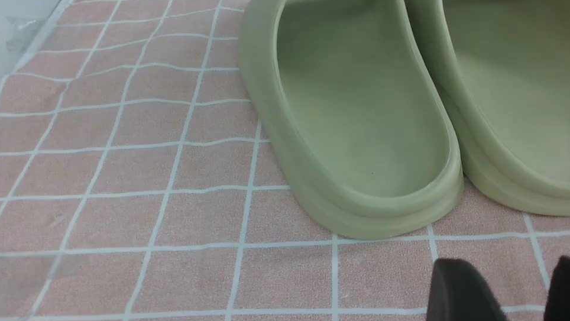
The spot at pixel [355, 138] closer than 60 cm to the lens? yes
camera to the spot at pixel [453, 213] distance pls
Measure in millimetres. 271 mm
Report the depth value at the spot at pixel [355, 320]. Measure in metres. 0.24 m
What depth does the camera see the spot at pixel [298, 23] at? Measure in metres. 0.39 m
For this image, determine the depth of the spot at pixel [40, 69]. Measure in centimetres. 43 cm
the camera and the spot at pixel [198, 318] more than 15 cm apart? yes
